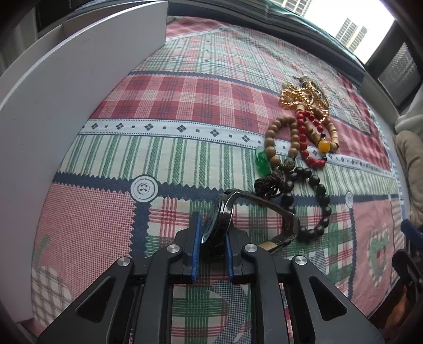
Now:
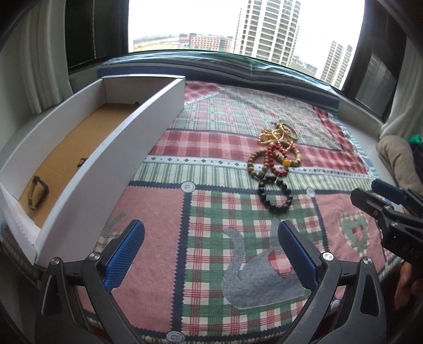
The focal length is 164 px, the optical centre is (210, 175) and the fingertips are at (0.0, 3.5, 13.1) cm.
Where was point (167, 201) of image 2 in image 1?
[105, 220]
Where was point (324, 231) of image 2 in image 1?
[355, 263]
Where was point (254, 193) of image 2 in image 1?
[275, 204]
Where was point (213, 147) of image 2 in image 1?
[203, 102]
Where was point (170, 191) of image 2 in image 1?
[110, 198]
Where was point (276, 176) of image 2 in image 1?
[310, 168]
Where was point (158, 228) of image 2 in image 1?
[92, 274]
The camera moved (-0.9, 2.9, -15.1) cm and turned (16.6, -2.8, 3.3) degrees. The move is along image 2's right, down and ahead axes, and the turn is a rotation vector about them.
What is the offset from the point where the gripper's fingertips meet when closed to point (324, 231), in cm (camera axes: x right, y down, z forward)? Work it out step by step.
Same point in image 1: (355, 263)
Lens distortion: too large to triangulate
Depth ≈ 22.8 cm
Right of the camera ≈ 20.6 cm
Down from the camera ≈ 10.1 cm
From the fingertips = (right, down, depth) - fingertips = (20.6, 10.1, 22.8) - (0.0, 3.5, 13.1) = (20.6, 6.6, 9.7) cm
Is that point where the fingertips would close? no
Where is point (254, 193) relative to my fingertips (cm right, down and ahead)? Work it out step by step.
Same point in image 1: (275, 204)
Lens distortion: small
With the camera's turn undone = (275, 204) rotated by (-16.6, 2.8, -3.3) degrees = (295, 254)
Disparity in y = 254 - 193 = 61 px
Pixels from centre = 254 - 175 = 79 px
Depth = (focal length × move down - pixels from centre × move ahead) / disparity = (164 × 2.9 - 79 × (-15.1)) / 61 = (475.6 - (-1192.9)) / 61 = 1668.5 / 61 = 27.4 cm
Right of the camera ≈ 7.7 cm
Down from the camera ≈ 3.1 cm
From the fingertips = (right, down, depth) - fingertips = (7.7, 3.1, 27.4) - (0.0, 3.5, 13.1) = (7.7, -0.4, 14.3) cm
Is that point where the fingertips would close? no
